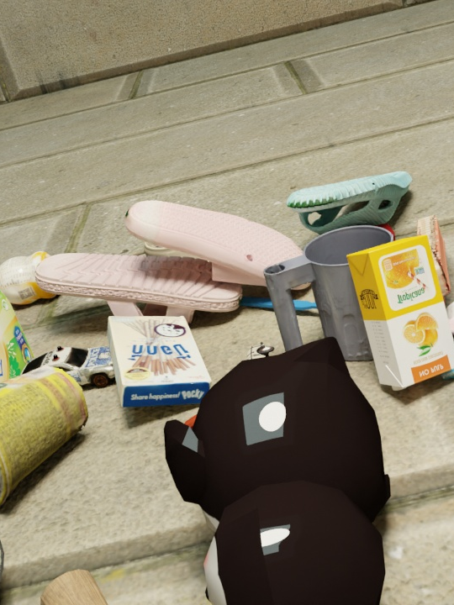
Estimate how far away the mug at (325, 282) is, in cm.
72.3
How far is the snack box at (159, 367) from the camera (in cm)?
75.7
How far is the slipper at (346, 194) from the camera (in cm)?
96.9
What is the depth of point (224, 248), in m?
0.829
